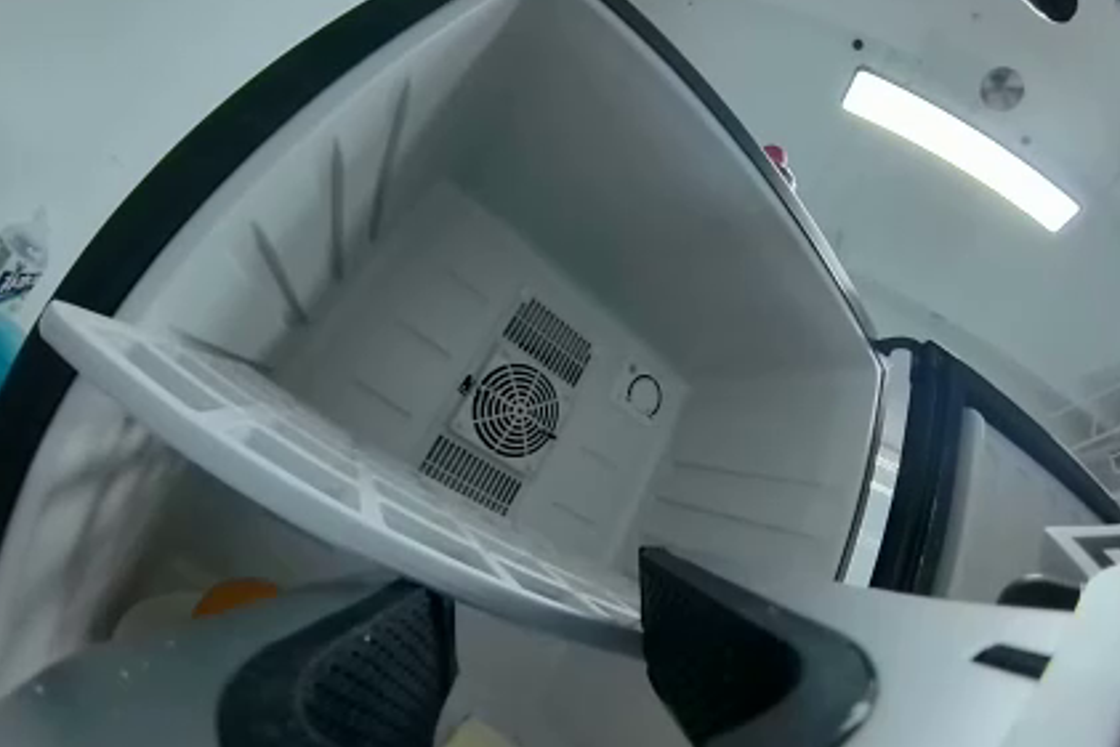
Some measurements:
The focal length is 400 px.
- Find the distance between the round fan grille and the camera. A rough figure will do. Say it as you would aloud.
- Thirteen inches
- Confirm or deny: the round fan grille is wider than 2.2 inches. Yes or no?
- Yes
